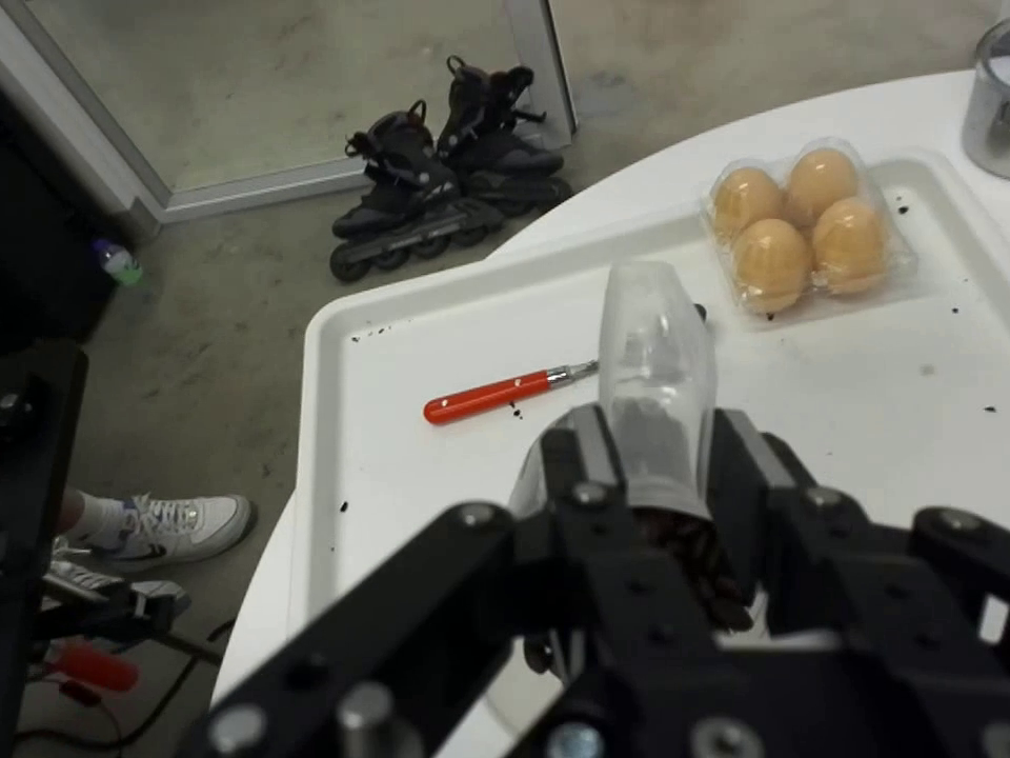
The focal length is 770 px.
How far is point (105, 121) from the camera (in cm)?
205.7
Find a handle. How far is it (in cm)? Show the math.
Location: (473, 401)
Edge pixels: (424, 415), (548, 381)
Size in pixels = √((548 - 424)² + (415 - 381)²) = 129 px
Real size ≈ 8.4 cm
Depth = focal length · real size / size in pixels = 770 · 8.4 / 129 = 50.1 cm
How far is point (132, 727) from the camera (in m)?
1.250
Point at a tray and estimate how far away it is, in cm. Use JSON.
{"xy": [931, 391], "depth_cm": 42.8}
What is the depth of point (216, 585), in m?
1.378
